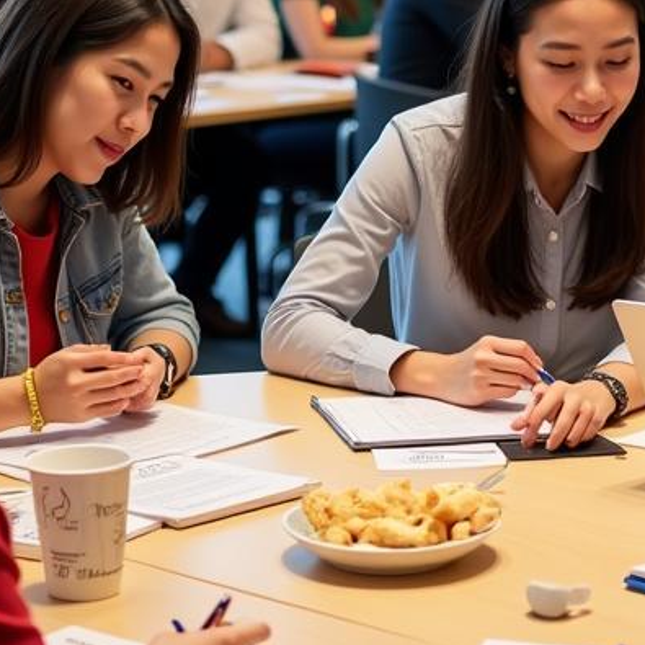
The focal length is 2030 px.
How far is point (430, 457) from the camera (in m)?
2.250
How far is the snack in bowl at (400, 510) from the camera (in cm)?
189.8
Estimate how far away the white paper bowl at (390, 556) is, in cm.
185.0
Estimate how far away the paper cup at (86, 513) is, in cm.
177.7
